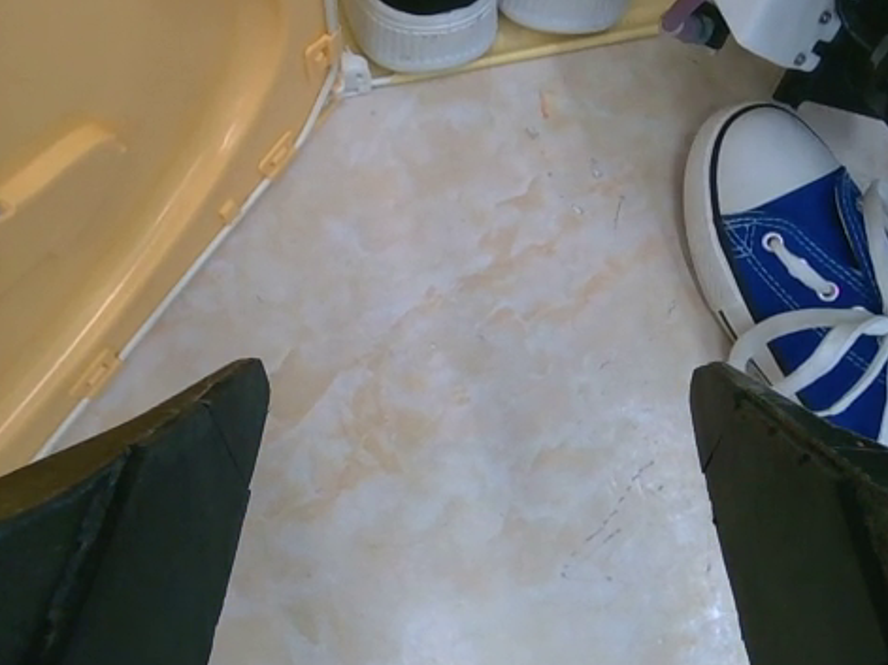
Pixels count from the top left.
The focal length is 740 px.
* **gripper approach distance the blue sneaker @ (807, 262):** 15.1 cm
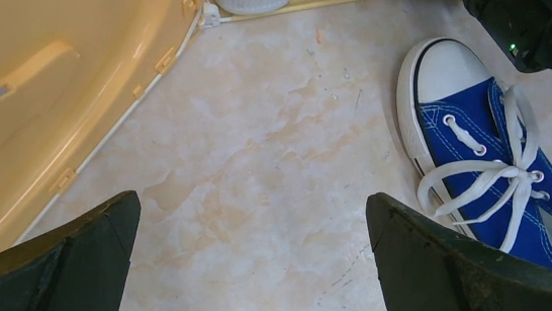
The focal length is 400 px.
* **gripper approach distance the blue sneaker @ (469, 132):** 13.8 cm
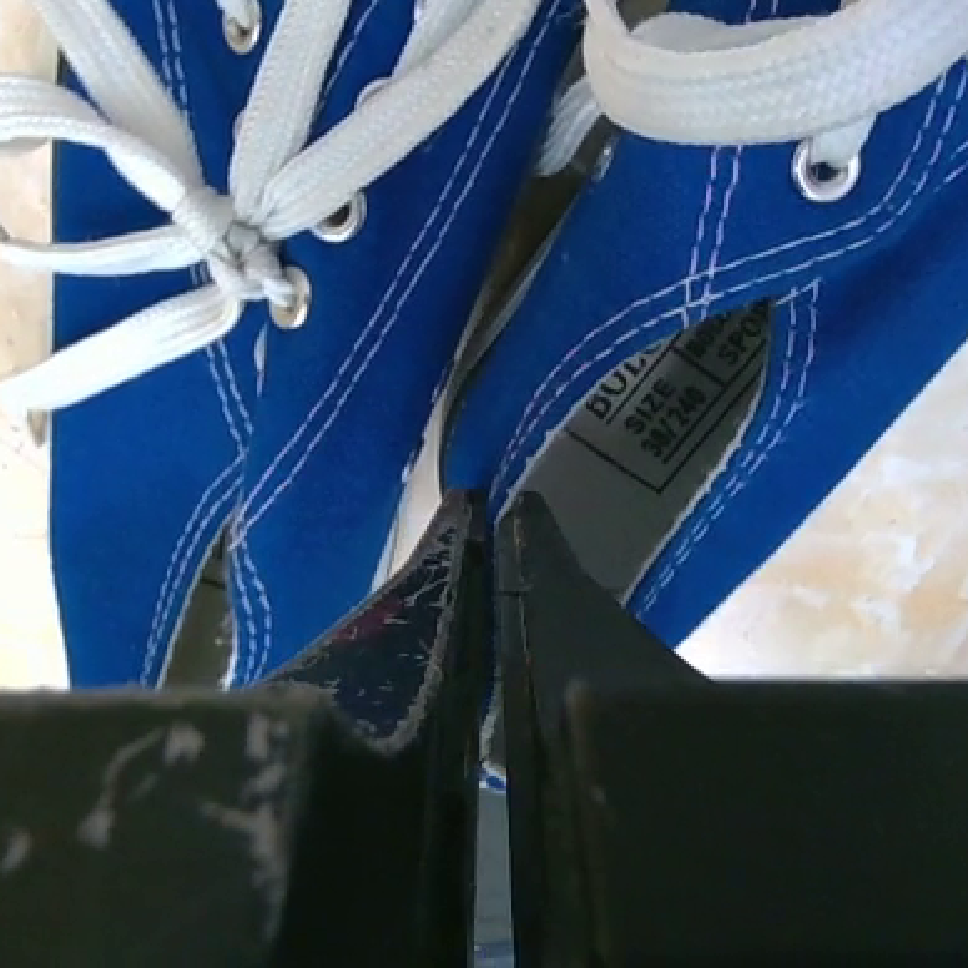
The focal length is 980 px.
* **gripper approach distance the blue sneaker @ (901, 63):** 1.1 cm
